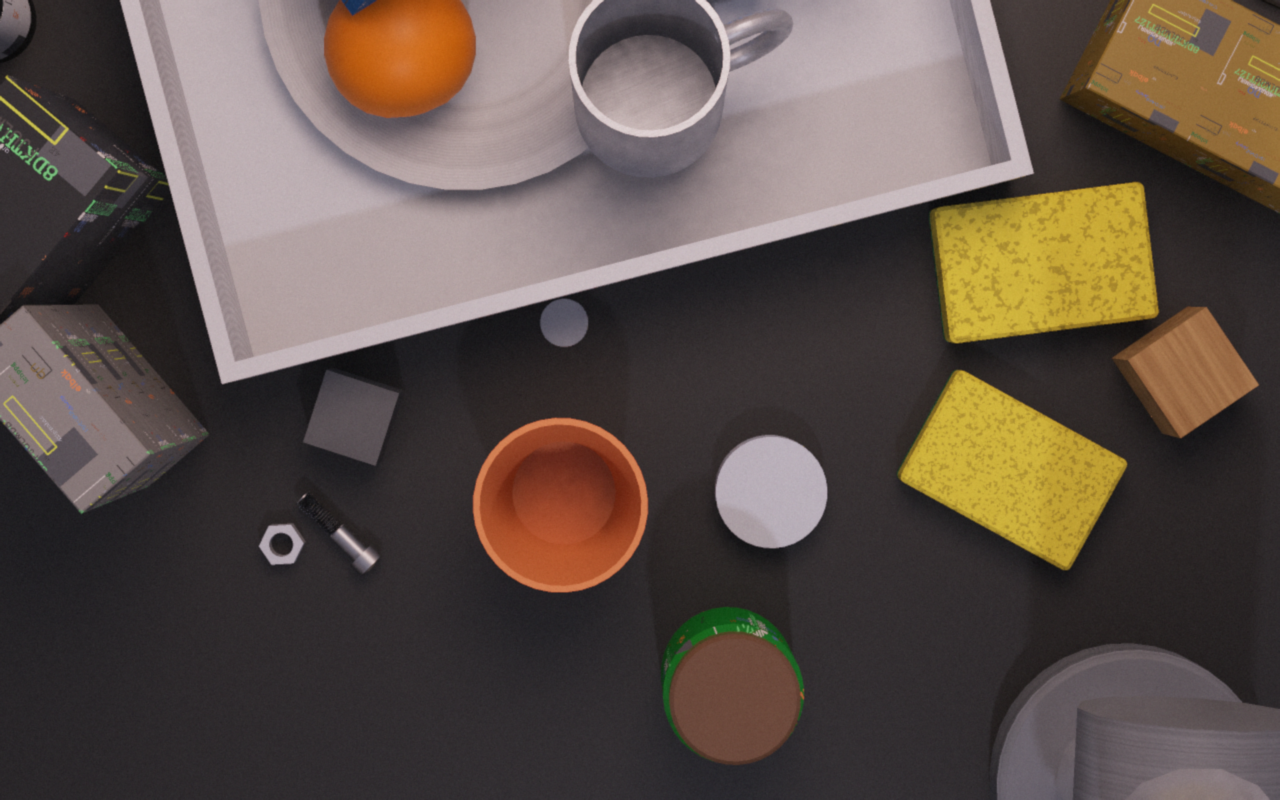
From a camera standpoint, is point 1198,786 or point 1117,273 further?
point 1117,273

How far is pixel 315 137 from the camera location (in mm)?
1418

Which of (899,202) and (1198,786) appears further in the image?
(899,202)

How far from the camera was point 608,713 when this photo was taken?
143.2 centimetres

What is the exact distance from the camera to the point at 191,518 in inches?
56.18

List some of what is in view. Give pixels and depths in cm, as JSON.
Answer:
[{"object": "box", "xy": [89, 404], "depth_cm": 124.3}, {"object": "cap", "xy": [770, 491], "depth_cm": 140.9}]

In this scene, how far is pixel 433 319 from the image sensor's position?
1.349 metres

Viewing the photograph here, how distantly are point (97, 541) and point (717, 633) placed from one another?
1.060ft

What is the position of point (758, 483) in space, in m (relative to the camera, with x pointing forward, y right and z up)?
(1.409, 0.059, -0.042)

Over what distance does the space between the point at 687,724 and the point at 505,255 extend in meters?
0.258

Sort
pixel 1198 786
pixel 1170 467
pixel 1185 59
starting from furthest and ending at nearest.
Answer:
1. pixel 1170 467
2. pixel 1185 59
3. pixel 1198 786

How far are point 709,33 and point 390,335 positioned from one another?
20.8 centimetres

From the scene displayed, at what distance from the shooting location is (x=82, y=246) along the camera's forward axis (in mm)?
1321

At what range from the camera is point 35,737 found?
143.1cm

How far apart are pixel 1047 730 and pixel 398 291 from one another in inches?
15.36

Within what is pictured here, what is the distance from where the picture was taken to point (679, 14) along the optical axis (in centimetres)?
133.6

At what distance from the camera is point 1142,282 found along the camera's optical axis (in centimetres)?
139.3

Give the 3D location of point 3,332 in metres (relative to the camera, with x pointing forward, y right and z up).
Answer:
(1.242, -0.279, 0.030)
